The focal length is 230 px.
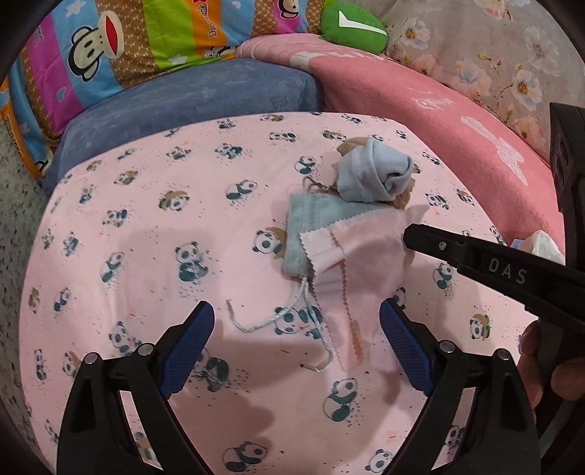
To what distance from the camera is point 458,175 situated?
369mm

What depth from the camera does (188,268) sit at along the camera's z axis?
160 millimetres

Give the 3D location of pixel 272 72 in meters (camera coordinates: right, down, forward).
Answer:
(-0.072, -0.469, 0.503)

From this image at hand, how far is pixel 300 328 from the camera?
5.80 inches

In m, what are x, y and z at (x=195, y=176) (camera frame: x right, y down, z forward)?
(-0.111, -0.068, 0.220)

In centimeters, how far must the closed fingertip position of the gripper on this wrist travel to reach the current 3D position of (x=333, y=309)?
4.1

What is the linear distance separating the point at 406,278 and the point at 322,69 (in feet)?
1.920

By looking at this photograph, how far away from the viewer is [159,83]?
1.488ft

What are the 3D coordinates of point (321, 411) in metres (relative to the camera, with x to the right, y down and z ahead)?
(0.015, 0.113, 0.116)

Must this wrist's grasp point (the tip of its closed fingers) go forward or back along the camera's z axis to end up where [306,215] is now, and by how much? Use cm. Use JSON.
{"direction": "forward", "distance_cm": 3.7}

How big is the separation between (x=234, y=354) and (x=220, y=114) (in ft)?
1.489

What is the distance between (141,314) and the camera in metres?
0.135

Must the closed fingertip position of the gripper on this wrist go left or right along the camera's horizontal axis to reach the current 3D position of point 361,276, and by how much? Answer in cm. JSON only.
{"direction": "right", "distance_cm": 4.6}

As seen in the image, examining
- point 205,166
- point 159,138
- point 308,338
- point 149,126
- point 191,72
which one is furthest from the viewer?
point 191,72

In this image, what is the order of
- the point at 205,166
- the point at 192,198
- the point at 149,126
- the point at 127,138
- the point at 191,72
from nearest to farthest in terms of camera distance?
the point at 192,198, the point at 205,166, the point at 127,138, the point at 149,126, the point at 191,72

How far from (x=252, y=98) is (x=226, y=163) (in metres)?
0.325

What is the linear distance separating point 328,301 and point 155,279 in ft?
0.446

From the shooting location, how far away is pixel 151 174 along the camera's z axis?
0.218 meters

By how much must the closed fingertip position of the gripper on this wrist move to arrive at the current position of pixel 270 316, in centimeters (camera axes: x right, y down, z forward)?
(-1.9, 1.9, 1.9)

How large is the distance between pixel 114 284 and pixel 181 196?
0.109 metres

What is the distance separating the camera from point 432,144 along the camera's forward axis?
1.255 feet

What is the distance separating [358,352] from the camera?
5.53 inches

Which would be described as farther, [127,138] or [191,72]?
[191,72]

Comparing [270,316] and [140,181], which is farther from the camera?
[140,181]

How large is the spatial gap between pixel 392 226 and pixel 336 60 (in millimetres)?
592

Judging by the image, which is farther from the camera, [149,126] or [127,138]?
[149,126]

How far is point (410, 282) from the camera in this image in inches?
6.91
